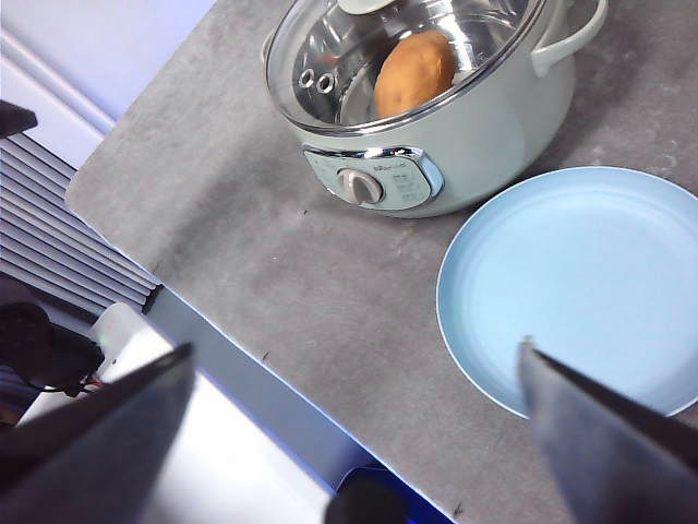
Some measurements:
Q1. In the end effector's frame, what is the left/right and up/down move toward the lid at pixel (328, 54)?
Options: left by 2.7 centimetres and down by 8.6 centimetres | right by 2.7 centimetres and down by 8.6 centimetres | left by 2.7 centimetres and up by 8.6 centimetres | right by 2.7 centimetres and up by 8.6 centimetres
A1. left by 2.7 centimetres and up by 8.6 centimetres

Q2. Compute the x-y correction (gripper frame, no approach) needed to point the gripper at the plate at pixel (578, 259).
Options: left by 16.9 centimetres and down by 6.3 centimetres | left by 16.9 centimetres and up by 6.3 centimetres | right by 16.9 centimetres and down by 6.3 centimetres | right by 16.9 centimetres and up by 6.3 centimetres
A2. right by 16.9 centimetres and down by 6.3 centimetres

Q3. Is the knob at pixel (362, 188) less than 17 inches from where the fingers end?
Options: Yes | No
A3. Yes

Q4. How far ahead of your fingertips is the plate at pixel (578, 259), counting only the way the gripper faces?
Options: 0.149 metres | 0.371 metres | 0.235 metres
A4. 0.235 metres

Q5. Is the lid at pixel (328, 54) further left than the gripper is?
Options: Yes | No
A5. Yes

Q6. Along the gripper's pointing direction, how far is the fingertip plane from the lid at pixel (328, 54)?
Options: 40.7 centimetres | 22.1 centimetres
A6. 40.7 centimetres

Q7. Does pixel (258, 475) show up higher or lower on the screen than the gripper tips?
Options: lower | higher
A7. lower

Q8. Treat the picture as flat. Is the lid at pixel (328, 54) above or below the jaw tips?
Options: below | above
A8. above

